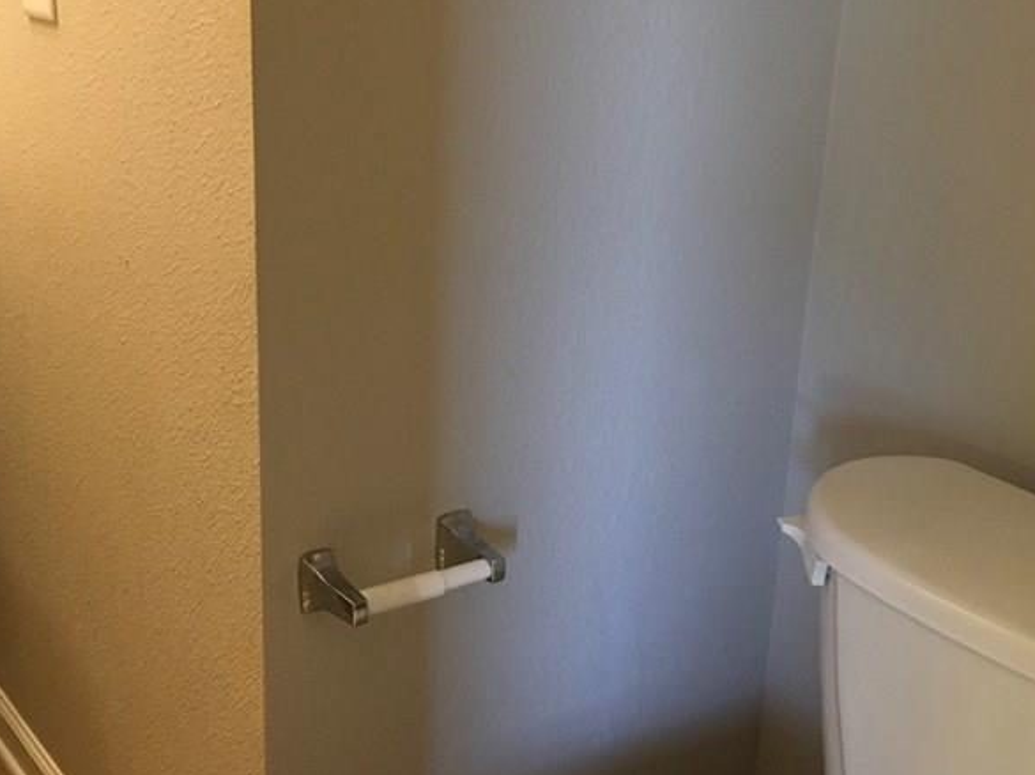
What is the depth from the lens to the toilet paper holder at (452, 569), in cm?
131.1
